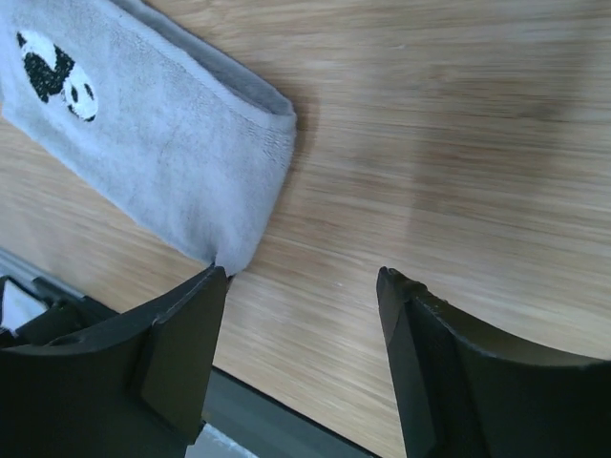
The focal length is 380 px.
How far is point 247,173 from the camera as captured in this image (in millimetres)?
186

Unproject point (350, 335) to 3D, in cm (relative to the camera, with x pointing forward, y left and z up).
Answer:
(22.1, -2.6, -6.3)

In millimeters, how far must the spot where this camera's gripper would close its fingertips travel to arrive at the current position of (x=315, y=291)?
73

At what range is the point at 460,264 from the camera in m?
0.160

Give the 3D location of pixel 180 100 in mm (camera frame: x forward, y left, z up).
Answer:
(188, 64, 65)

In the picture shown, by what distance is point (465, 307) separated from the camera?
0.169 m

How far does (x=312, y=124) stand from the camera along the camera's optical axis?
0.167 metres

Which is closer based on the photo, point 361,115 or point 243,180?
point 361,115

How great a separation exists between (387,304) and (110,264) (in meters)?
0.322

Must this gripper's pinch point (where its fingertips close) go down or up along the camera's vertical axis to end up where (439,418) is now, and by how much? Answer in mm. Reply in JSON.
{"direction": "down", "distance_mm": 24}

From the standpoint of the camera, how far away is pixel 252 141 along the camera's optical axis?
0.174m

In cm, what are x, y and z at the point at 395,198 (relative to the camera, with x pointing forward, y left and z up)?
(16.2, -3.8, 1.3)

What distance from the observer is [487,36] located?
117mm

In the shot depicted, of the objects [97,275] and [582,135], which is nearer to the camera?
[582,135]

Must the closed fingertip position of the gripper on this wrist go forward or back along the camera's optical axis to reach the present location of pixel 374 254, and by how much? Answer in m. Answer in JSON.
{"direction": "forward", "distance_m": 0.033}

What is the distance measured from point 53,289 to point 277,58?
49.2 cm

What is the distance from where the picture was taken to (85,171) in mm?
269

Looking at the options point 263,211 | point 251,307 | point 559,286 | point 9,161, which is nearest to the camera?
point 559,286

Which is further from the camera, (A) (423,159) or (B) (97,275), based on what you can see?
(B) (97,275)

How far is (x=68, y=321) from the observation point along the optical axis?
1.505 feet

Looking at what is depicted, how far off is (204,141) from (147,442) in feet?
0.476

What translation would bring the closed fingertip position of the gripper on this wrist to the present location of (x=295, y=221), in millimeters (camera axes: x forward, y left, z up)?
(52, 3, 22)

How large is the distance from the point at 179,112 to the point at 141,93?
1.14 inches

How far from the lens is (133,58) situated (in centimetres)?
19.3

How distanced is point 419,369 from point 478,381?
34 mm

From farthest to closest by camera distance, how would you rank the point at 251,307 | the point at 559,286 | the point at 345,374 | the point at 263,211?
1. the point at 251,307
2. the point at 345,374
3. the point at 263,211
4. the point at 559,286

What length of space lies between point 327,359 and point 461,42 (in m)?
0.195
